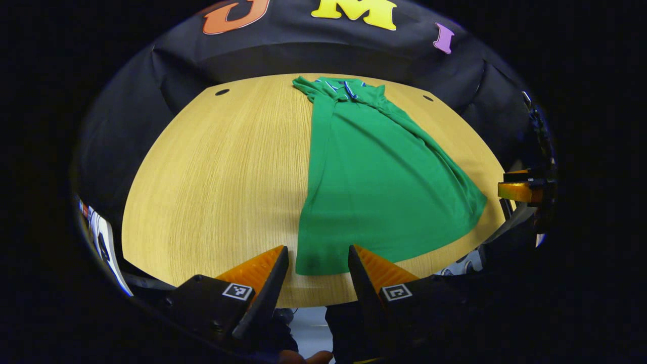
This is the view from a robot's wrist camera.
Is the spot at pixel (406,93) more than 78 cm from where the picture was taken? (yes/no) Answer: no
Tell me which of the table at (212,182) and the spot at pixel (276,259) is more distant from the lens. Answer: table at (212,182)
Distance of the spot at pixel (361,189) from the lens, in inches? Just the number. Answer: 8.1
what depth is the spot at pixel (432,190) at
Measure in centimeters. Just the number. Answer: 20.9
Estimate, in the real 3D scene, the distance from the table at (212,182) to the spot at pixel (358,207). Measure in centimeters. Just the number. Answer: 20.9
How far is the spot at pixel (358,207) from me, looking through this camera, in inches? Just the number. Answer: 7.5
